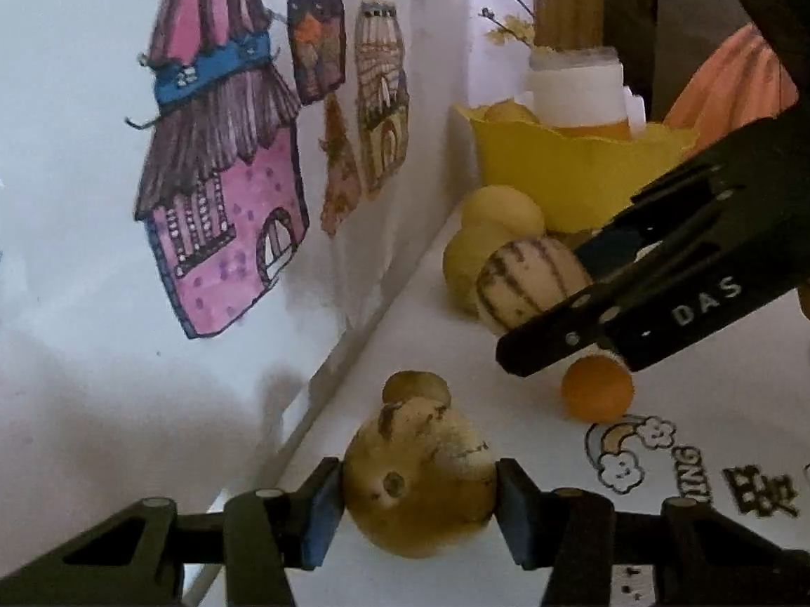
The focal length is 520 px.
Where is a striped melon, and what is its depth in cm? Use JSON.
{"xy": [528, 278], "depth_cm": 19.9}
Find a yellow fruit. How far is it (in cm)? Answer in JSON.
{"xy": [457, 265], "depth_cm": 29.2}
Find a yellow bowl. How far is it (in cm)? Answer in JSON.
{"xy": [582, 179], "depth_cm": 37.0}
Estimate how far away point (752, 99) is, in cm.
60.2
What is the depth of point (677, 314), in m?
0.130
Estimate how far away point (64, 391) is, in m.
0.091
